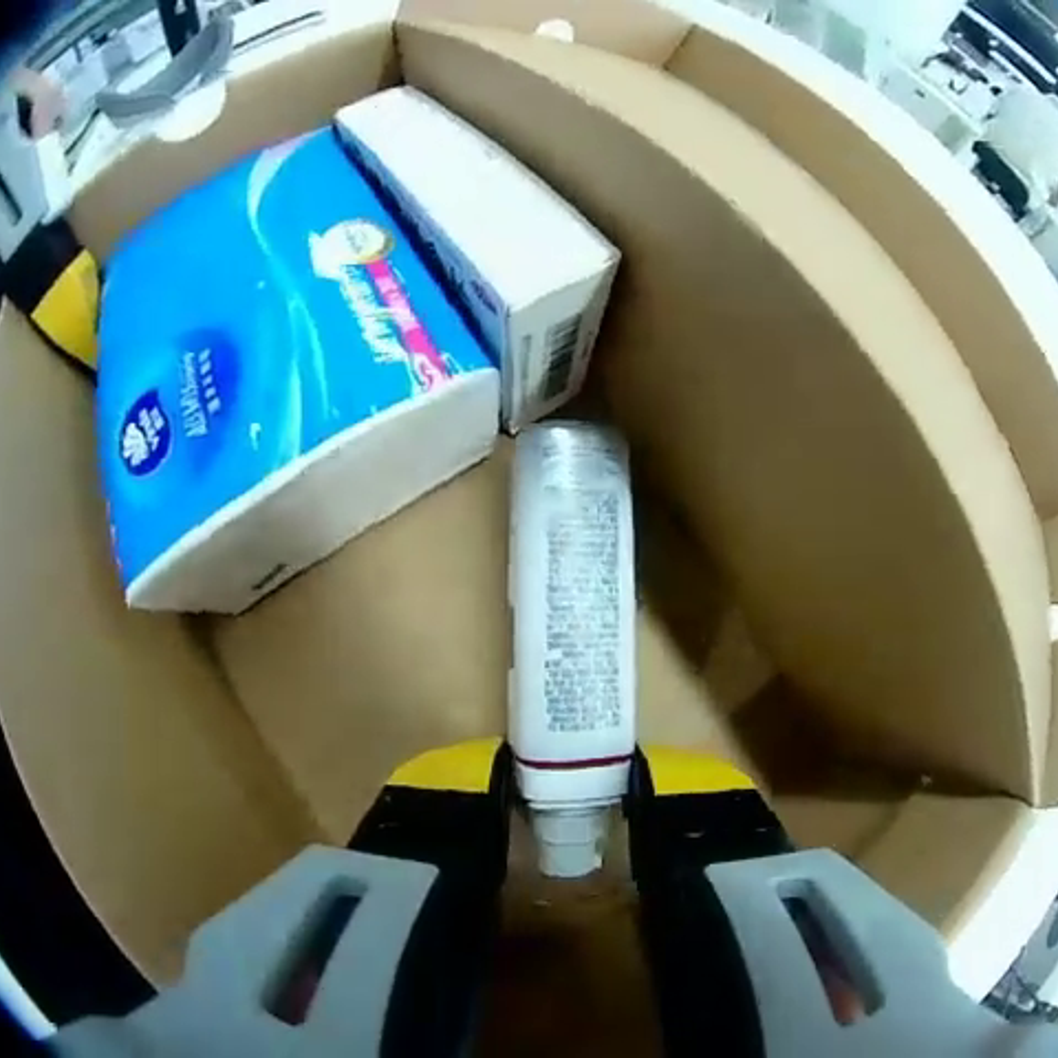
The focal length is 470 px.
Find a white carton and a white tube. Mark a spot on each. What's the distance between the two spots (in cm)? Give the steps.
White carton: pixel (481, 232), depth ≈ 8.0 cm
White tube: pixel (567, 596), depth ≈ 10.1 cm
Gap across the image ≈ 7.7 cm
Depth gap = 10.1 - 8.0 = 2.1 cm
Total distance = sqrt(gap across the image^2 + depth gap^2) = sqrt(7.7^2 + 2.1^2) = 8.0 cm
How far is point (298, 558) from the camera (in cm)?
11.2
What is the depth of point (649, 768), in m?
0.091
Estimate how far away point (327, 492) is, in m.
0.090
